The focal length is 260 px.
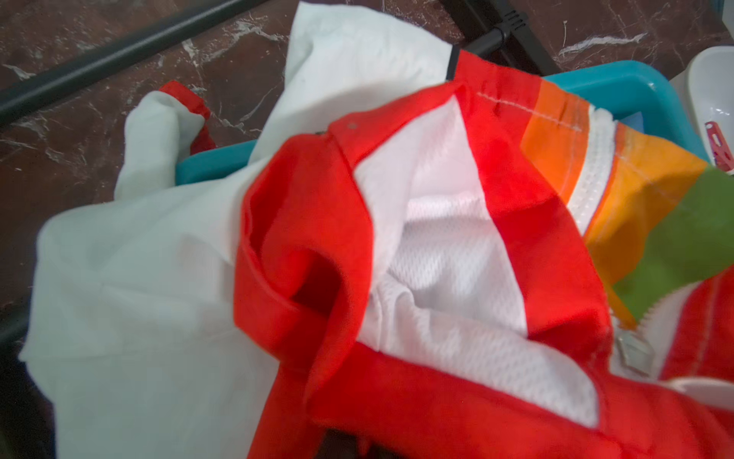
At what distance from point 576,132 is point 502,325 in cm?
9.1

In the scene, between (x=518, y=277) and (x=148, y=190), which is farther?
(x=148, y=190)

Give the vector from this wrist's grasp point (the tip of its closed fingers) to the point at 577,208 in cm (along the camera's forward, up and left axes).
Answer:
(1.5, 5.9, -9.1)

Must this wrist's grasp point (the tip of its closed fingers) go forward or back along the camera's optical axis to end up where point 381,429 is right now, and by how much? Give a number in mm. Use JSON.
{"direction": "back", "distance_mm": 36}

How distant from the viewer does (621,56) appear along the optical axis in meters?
0.320

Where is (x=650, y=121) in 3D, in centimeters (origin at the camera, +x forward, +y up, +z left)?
(19.0, 7.5, -21.1)

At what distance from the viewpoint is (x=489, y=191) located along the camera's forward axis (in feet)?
0.313

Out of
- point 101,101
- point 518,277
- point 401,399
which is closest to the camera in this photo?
point 401,399

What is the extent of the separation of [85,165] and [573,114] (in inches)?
14.80

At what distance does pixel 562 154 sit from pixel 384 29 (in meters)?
0.091

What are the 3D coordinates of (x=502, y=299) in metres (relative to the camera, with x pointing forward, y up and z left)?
(0.080, -0.021, -0.042)

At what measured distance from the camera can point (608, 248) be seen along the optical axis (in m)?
0.115

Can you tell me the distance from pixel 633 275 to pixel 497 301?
86 millimetres

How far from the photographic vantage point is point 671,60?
326mm

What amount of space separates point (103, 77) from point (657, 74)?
0.450m

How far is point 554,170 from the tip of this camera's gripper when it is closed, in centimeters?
10.9

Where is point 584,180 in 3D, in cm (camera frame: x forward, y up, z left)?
(11.0, 1.9, -9.4)

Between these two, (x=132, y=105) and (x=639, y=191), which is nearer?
(x=639, y=191)

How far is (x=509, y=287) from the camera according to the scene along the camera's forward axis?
0.081 m

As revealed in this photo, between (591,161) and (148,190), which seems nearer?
(591,161)

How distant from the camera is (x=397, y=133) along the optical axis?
8.2 centimetres

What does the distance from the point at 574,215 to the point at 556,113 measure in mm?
42

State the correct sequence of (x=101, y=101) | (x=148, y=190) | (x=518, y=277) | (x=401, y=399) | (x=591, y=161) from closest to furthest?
(x=401, y=399) → (x=518, y=277) → (x=591, y=161) → (x=148, y=190) → (x=101, y=101)

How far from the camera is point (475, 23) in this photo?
0.924 feet

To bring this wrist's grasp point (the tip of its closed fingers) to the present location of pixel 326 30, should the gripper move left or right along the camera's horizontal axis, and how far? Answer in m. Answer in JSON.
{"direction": "left", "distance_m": 0.017}

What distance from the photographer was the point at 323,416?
0.061 metres

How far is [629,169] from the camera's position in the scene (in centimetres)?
11.4
